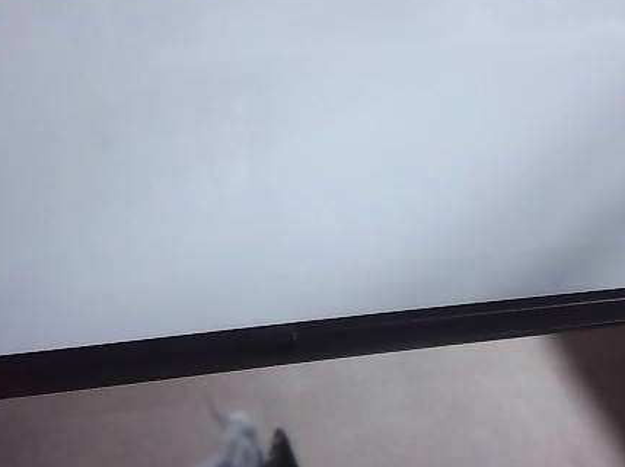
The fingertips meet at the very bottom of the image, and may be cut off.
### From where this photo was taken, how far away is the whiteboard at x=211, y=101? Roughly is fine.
That's 0.39 meters.

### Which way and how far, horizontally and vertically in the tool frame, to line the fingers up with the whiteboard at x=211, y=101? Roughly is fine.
It's 0.06 meters to the left and 0.06 meters down.

